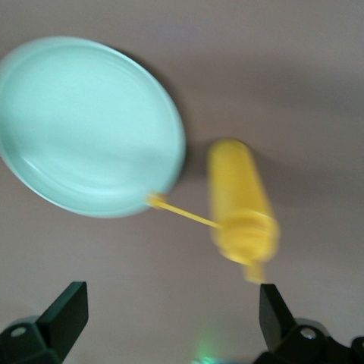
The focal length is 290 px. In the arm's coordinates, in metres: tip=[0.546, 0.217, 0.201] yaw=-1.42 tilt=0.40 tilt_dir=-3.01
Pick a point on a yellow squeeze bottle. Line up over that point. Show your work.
Yellow squeeze bottle: pixel (240, 197)
Where the gripper would land: (186, 147)
Gap right in the picture ~ 0.047 m
Gap up in the picture ~ 0.005 m, after correcting for the viewing angle (in raw pixels, the point is below the landing spot)
Picture right, in the arm's axes = (cos(yaw), sin(yaw)) = (cos(-1.42), sin(-1.42)) = (0.150, -0.989)
Picture up, in the arm's axes = (-sin(yaw), cos(yaw)) = (0.989, 0.150)
Move = gap right * picture right + gap up * picture up = 0.047 * (0.150, -0.989) + 0.005 * (0.989, 0.150) = (0.012, -0.046) m
Goal = tip + move = (0.546, 0.217) + (0.012, -0.046) = (0.558, 0.171) m
Length of the move = sqrt(0.012**2 + (-0.046)**2) = 0.048 m
Lined up before the move (within 0.02 m)? 0.048 >= 0.02, so no
